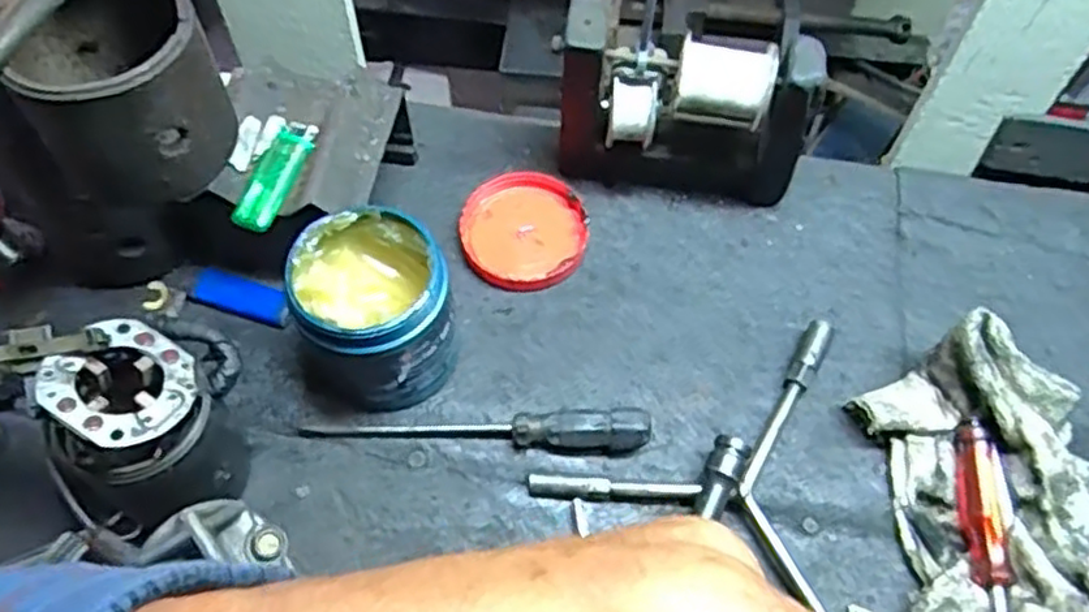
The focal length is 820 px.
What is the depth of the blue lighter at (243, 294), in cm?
55.6
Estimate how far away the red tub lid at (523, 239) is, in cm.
58.7
